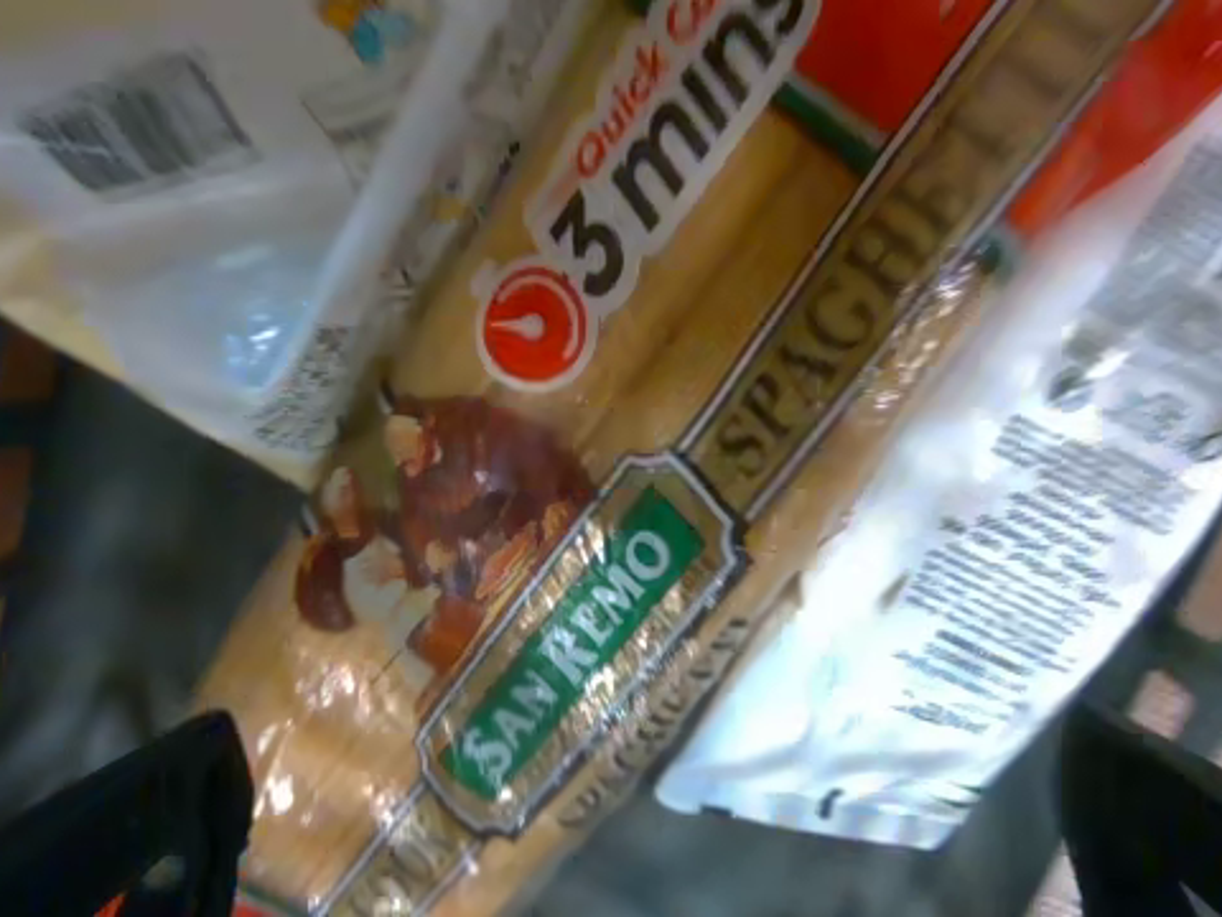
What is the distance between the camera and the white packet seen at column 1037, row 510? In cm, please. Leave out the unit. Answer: 14.2
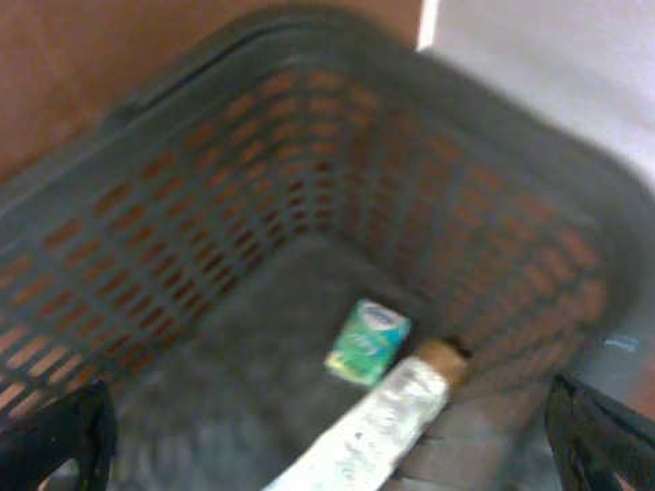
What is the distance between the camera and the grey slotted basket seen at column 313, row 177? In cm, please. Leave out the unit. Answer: 41.5
